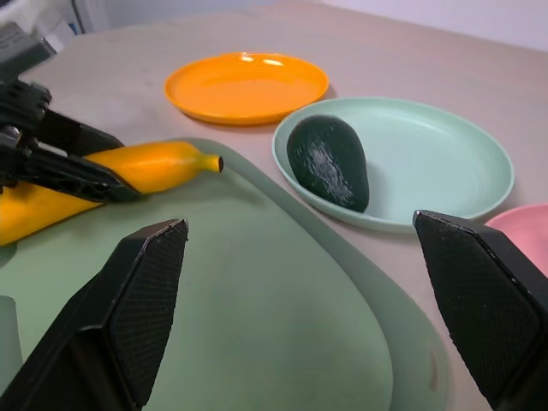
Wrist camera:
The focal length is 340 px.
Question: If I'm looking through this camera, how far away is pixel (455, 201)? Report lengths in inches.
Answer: About 9.9 in.

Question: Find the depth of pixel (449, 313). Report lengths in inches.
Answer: About 3.3 in.

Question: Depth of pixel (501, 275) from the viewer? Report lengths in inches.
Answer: About 2.6 in.

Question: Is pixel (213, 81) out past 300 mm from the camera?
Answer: Yes.

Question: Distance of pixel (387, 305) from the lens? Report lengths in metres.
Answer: About 0.193 m.

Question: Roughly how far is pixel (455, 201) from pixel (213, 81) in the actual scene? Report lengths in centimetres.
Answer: About 33.0 cm.

